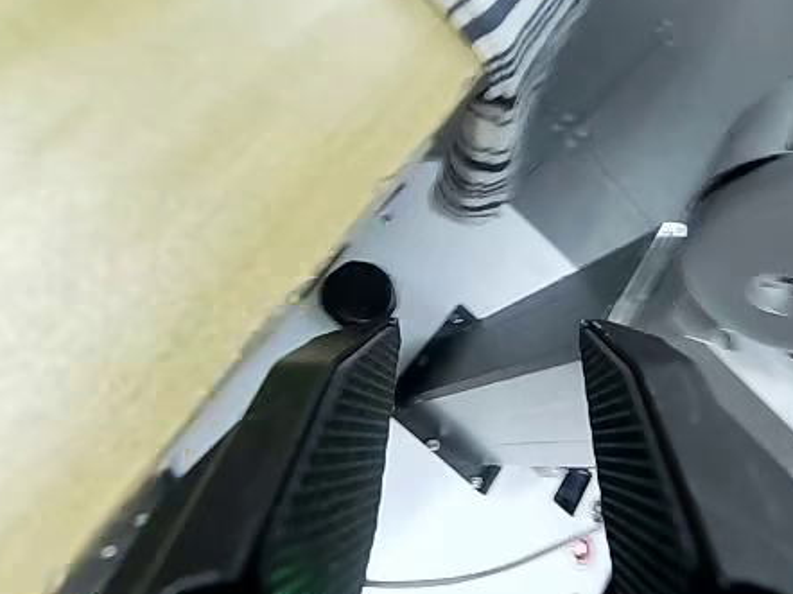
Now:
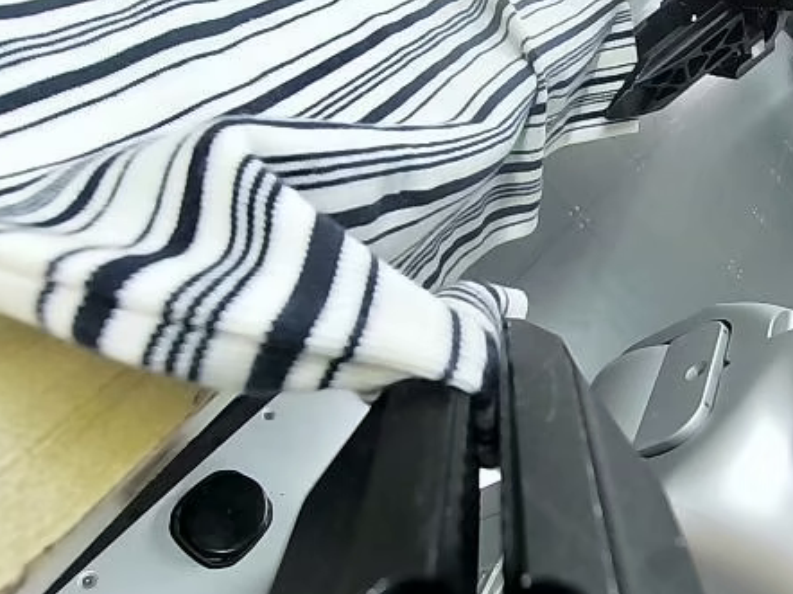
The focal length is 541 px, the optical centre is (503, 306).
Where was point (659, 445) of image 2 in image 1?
out of view
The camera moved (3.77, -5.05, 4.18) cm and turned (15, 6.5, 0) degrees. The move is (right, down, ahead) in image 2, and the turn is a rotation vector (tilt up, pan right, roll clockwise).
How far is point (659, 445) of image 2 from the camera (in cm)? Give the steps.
In image 1: out of view, so can't triangulate
Depth by eye ≈ 17.3 cm
